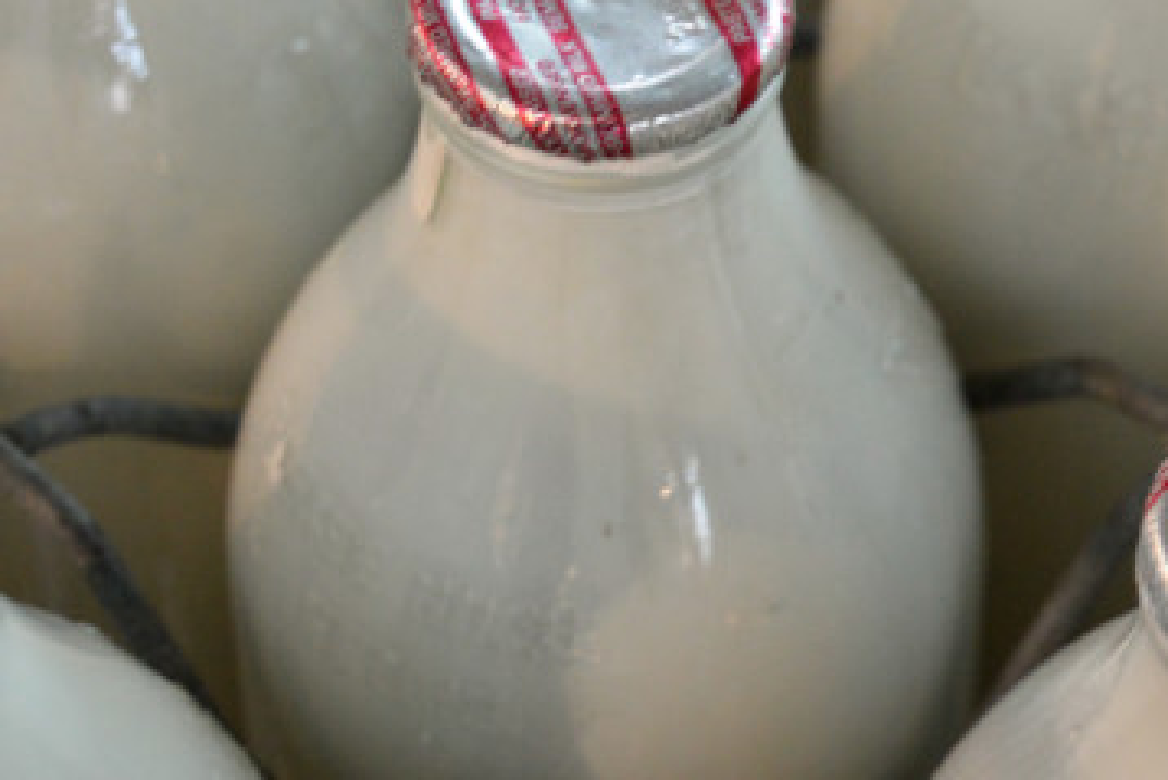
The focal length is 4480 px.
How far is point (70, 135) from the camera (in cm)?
51.9
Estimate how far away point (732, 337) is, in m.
0.487
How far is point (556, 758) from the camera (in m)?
0.498
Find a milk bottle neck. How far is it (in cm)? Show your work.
Position in the image: (598, 187)
Endpoints: (406, 184), (804, 171)
Apparent span = √((804 - 406)² + (184 - 171)²) = 398 px
Real span ≈ 4.2 cm
Depth = focal length × real span / apparent span = 4480 × 4.2 / 398 = 47.3 cm
